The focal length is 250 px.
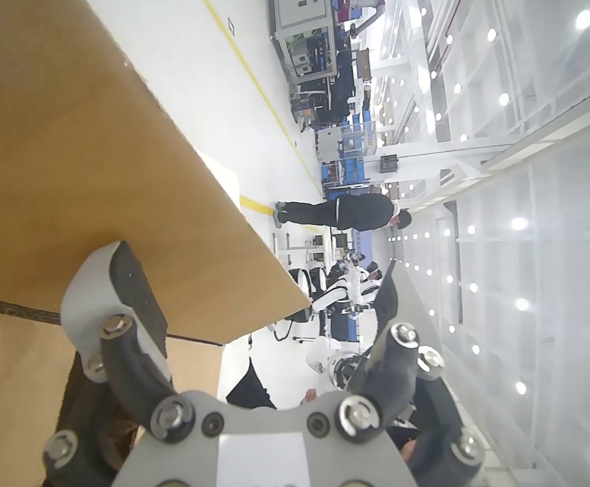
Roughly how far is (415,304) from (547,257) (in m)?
6.472

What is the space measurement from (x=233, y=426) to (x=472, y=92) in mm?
7793

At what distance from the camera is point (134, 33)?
44.69 inches

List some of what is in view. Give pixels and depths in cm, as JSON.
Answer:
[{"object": "cardboard", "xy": [59, 133], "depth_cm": 6.4}]

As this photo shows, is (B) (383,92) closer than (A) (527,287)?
No

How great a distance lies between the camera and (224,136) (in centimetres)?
208.0

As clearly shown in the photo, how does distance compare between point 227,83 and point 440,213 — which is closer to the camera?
point 227,83

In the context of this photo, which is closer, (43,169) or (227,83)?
(43,169)

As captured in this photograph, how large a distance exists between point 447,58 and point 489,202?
3.564m

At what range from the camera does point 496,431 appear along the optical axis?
5.450 metres

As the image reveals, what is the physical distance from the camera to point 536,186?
4.899 metres

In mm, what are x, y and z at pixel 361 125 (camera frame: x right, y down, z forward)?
(1757, -3103, 6796)

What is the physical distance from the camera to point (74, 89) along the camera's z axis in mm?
59

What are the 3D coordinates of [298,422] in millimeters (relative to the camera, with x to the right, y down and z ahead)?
(1, 45, 62)

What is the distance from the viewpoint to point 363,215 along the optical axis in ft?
9.215

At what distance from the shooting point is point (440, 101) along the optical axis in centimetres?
652.0

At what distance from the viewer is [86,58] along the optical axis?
0.186 ft

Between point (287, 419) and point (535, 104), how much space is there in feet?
21.534
